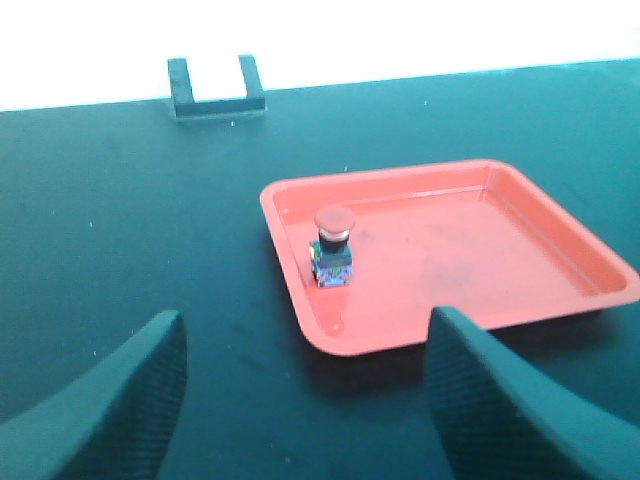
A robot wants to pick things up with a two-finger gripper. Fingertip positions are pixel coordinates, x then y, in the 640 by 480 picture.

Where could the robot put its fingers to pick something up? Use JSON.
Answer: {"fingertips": [[304, 241], [363, 245]]}

